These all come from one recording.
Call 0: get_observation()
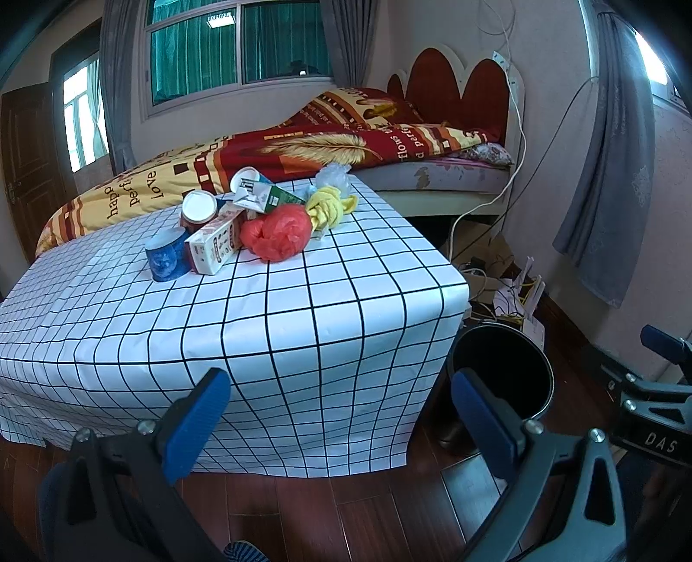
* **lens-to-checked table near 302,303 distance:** 26 centimetres
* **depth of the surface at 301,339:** 24 centimetres
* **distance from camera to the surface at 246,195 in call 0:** 31 centimetres
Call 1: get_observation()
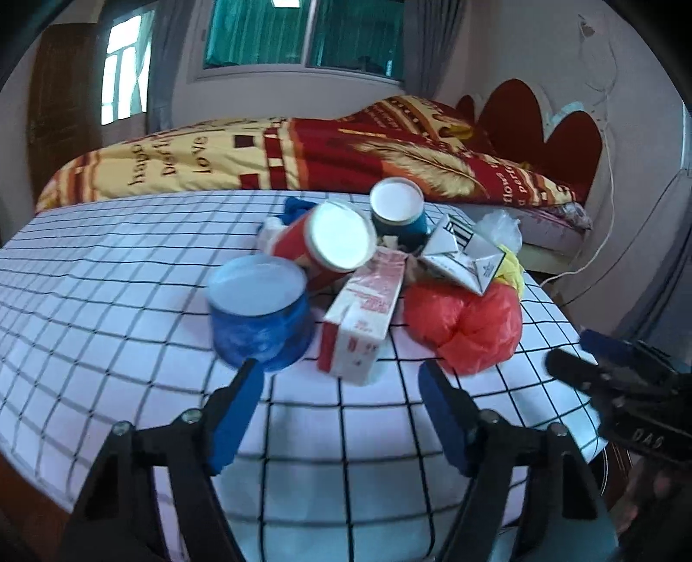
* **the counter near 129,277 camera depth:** 23 centimetres
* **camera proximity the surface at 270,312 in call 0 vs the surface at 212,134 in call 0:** the surface at 270,312 in call 0
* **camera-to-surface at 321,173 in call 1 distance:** 49 centimetres
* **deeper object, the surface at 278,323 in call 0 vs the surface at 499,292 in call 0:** the surface at 499,292 in call 0
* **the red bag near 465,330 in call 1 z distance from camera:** 17 centimetres
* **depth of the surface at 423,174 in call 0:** 77 centimetres
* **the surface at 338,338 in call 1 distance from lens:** 15 centimetres
